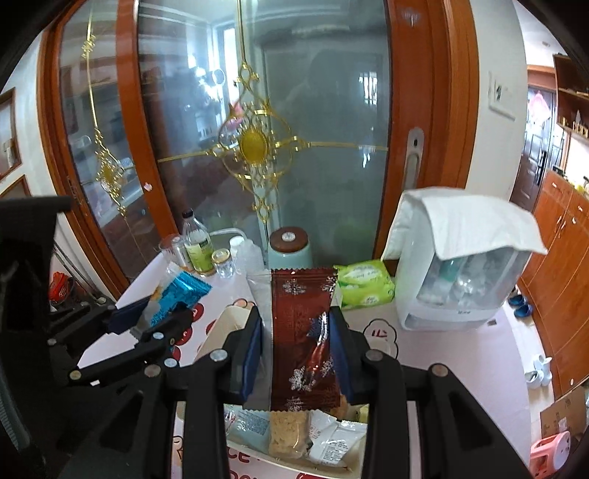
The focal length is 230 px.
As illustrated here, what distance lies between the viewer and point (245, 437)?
0.274m

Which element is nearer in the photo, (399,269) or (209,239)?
(399,269)

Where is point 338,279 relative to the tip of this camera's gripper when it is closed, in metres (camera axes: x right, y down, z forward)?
(0.096, 0.021, 0.366)

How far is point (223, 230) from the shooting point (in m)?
0.610

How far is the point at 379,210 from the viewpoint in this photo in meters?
0.515

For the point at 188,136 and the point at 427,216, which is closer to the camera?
the point at 427,216

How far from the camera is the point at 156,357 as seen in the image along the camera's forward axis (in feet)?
0.327

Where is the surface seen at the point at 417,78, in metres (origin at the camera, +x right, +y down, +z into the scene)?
(0.237, -0.341, 0.288)

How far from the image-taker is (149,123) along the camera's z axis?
0.449m

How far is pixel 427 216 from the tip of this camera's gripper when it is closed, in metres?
0.299

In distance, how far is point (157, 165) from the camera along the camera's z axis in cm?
52.7

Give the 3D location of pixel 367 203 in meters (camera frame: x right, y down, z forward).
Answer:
(0.172, -0.119, 0.512)

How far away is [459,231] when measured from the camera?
269 mm

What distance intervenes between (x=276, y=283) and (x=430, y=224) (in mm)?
293

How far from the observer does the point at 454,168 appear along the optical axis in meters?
0.365

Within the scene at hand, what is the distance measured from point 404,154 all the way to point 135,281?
849mm

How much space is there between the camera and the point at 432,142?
360 millimetres

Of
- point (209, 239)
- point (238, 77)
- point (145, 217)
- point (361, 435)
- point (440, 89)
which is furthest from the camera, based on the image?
point (145, 217)

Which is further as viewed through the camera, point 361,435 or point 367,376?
point 361,435

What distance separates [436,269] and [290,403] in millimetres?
379

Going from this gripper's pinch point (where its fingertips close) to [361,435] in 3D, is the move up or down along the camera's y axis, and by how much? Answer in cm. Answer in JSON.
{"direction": "down", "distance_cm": 22.0}

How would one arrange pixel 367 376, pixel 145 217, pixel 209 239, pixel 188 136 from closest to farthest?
pixel 367 376
pixel 188 136
pixel 209 239
pixel 145 217

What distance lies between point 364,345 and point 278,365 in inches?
1.77

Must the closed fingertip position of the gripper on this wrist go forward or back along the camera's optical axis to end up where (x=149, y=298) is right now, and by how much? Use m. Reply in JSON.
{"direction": "forward", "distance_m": 0.022}

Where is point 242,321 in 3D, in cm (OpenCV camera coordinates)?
(-10.9, 13.8, 44.0)

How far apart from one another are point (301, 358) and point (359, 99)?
1.519 feet

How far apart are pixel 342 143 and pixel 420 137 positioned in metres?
0.170
